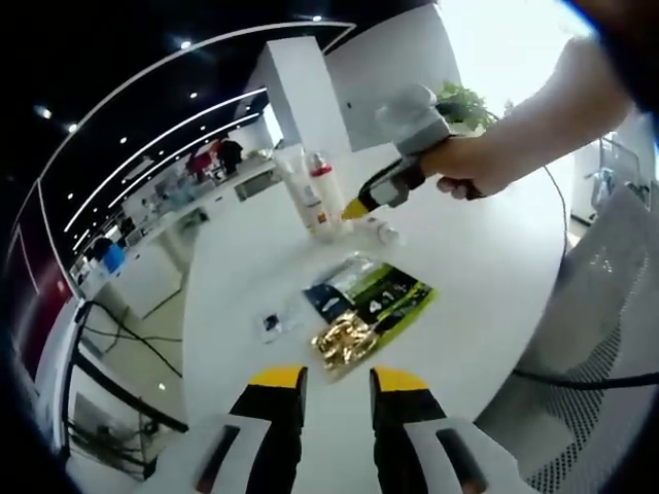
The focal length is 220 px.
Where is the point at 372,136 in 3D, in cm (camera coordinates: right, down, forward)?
(47.8, -197.7, 282.3)

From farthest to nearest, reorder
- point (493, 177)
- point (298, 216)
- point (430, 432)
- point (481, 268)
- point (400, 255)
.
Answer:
point (298, 216), point (400, 255), point (481, 268), point (493, 177), point (430, 432)

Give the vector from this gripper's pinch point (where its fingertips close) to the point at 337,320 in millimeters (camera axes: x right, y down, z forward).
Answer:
(-1, 11, 125)

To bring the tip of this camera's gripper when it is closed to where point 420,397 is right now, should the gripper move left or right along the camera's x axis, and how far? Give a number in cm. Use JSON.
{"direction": "right", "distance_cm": 3.6}

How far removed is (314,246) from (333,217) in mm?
64

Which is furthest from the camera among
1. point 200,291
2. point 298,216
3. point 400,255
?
point 298,216

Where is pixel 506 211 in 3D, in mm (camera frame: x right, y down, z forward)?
(325, -111, 327)

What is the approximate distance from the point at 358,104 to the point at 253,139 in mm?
2929

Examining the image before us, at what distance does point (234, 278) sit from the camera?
1.331 ft

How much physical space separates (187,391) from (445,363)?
1.065 ft

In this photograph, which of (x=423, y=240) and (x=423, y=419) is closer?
(x=423, y=419)

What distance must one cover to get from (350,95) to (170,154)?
4244 millimetres

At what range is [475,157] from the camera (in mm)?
164

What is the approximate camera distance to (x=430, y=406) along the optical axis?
6.9 cm

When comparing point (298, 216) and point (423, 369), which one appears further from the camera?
point (298, 216)

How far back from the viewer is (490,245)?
27.2 cm

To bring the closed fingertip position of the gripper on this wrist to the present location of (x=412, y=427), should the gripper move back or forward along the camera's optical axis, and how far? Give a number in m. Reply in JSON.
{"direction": "back", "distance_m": 0.067}

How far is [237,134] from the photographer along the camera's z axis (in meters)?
4.013

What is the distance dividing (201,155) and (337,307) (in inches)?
200.36

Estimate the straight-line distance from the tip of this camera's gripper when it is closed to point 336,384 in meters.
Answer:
0.091

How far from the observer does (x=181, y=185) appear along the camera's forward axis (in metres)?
3.457

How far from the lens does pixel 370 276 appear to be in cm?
29.3

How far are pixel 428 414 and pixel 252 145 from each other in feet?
18.190

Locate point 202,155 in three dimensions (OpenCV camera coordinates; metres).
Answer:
(-2.984, -2.423, 3.554)

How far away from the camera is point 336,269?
329 millimetres

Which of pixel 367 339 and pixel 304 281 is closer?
pixel 367 339

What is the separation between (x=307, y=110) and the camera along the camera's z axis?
2.135 m
